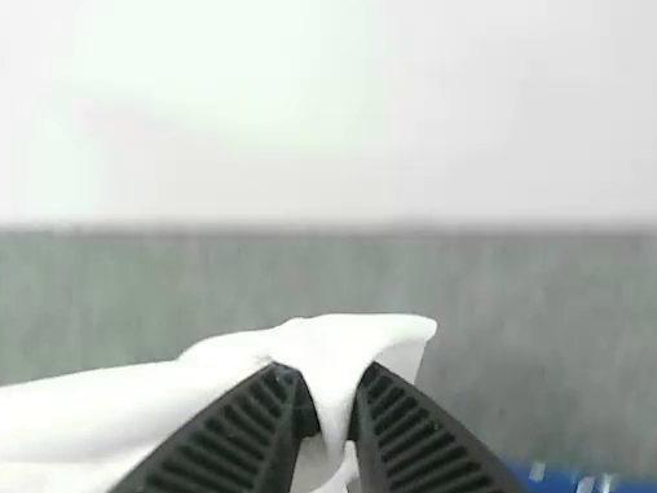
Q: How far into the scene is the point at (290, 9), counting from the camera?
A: 37.8 centimetres
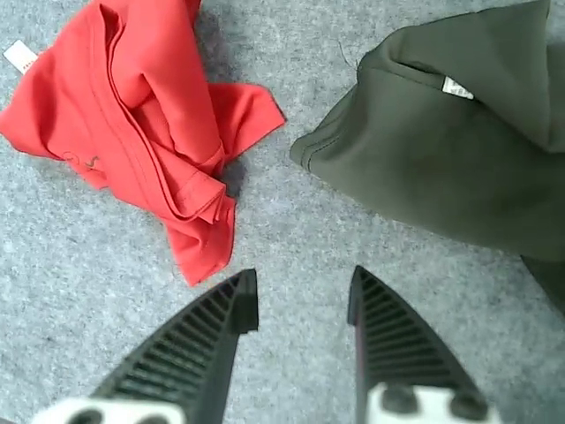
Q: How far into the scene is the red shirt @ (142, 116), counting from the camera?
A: 23.0 centimetres
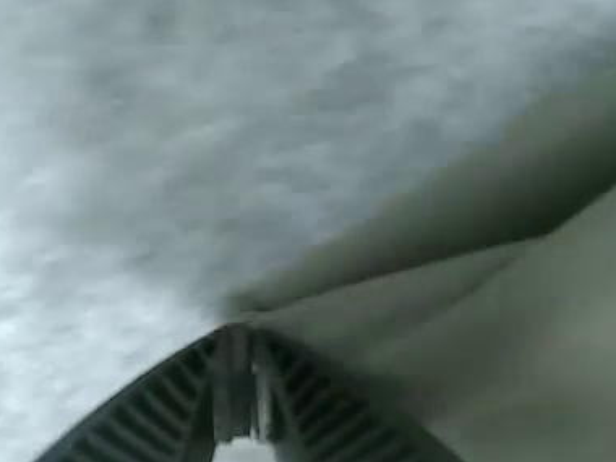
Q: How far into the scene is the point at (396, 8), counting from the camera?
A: 11.2 centimetres
